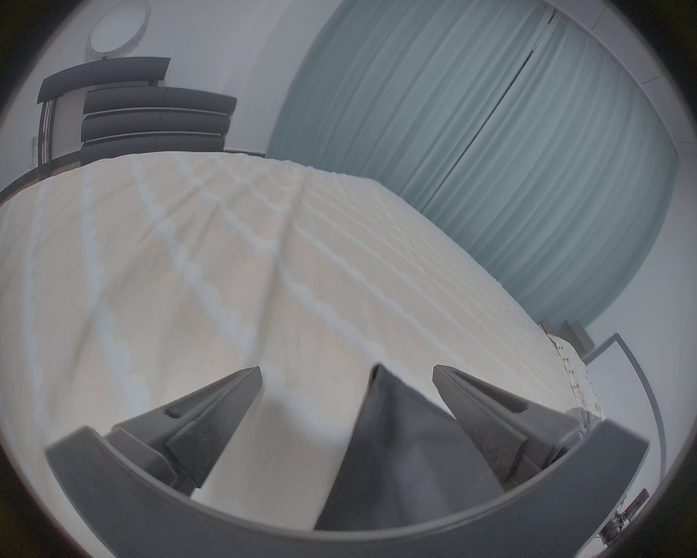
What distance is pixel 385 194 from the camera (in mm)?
847

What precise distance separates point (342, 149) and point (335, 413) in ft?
5.36

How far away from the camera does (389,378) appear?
0.476 feet

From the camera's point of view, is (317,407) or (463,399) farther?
(317,407)

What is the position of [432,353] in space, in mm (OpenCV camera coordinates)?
(98, 86, 198)

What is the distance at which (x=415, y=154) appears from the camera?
1.09 metres

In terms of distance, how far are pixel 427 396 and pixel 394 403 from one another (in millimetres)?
44

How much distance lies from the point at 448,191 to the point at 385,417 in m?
1.34

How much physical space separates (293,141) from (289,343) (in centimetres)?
193.8

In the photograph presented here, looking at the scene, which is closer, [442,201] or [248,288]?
[248,288]

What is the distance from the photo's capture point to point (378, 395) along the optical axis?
130 mm

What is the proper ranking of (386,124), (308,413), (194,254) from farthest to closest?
(386,124) > (194,254) > (308,413)

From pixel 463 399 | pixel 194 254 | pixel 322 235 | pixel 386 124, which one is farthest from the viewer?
pixel 386 124

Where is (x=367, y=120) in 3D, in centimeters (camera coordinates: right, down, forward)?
(14.6, -117.3, 114.0)

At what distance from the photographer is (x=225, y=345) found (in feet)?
0.34

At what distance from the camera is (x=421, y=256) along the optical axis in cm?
42.3

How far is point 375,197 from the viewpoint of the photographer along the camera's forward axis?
2.225ft

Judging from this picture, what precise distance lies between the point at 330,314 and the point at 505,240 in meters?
1.38

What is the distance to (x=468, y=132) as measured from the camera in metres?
0.88

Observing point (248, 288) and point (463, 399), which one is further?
point (248, 288)

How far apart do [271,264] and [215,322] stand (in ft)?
0.24

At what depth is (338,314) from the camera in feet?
0.57

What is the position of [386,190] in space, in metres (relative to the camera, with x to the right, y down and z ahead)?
(0.226, -0.511, 1.014)
